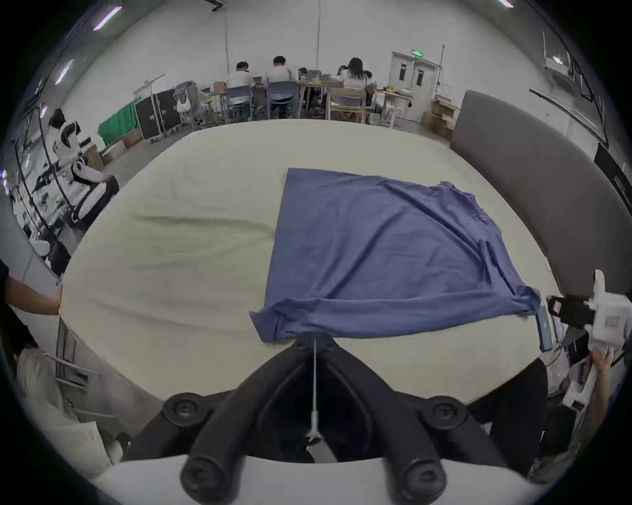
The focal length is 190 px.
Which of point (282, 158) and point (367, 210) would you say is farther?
point (282, 158)

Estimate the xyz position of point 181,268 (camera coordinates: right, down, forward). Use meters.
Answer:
(-0.266, 0.030, 0.309)

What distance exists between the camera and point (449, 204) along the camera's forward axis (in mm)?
461

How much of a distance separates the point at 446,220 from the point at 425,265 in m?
0.189

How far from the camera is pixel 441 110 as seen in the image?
3.631 meters

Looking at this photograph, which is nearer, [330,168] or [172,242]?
[172,242]

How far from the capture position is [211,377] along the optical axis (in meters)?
0.199

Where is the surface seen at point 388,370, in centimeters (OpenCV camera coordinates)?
(10.4, 16.8, 22.1)

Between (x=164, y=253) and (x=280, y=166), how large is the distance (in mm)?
442

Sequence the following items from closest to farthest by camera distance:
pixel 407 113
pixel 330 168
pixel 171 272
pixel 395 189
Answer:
pixel 171 272, pixel 395 189, pixel 330 168, pixel 407 113

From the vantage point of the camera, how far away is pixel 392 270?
0.326 m

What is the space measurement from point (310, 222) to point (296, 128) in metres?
0.822

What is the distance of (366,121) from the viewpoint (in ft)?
10.324

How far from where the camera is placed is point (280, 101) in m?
2.247

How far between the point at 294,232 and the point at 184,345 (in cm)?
29.2

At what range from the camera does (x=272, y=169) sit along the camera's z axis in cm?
56.1

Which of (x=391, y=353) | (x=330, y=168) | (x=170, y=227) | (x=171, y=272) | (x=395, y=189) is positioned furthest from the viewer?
(x=330, y=168)

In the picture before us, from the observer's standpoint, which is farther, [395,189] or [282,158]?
[282,158]

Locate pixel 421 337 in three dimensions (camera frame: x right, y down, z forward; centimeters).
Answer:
(17.0, 13.5, 25.1)

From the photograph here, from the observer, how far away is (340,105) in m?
2.203

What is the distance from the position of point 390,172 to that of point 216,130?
1187 mm

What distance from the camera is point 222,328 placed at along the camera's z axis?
0.812 ft

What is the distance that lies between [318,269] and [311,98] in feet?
14.600
